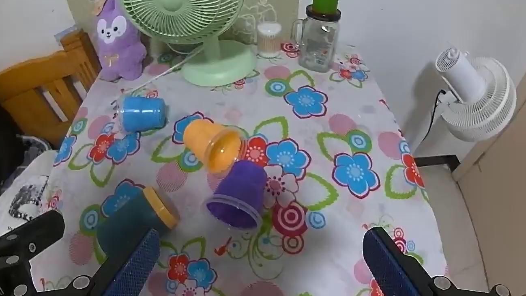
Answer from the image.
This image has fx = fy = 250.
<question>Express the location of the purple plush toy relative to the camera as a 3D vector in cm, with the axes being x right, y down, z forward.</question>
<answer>(-32.5, -24.9, 48.0)</answer>
